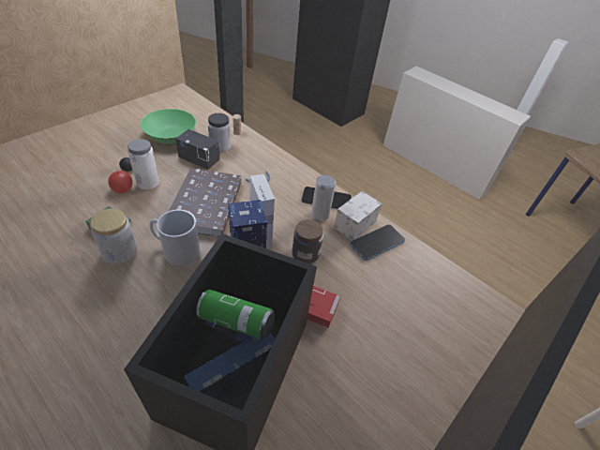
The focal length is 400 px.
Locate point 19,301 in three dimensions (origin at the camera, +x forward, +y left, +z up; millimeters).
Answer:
(890, 626, -170)

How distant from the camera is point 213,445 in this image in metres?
0.71

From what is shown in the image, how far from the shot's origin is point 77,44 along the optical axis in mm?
1261

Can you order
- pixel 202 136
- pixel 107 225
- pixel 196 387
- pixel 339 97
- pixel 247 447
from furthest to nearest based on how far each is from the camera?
pixel 339 97
pixel 202 136
pixel 107 225
pixel 196 387
pixel 247 447

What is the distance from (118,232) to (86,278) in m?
0.14

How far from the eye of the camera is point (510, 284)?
2.04 meters

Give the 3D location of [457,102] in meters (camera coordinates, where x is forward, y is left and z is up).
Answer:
(2.276, -0.901, 0.698)

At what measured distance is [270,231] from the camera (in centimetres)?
100.7

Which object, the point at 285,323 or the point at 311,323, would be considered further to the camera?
the point at 311,323

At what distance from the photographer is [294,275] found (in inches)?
30.33

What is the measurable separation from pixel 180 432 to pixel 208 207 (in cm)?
56.9

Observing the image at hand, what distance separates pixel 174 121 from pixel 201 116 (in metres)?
0.11

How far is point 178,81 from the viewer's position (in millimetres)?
1604

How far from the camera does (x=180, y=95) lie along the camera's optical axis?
5.112 ft

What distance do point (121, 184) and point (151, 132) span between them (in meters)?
0.30

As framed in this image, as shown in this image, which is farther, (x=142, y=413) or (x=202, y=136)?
(x=202, y=136)

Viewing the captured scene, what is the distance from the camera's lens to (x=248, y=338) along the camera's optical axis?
0.75 m
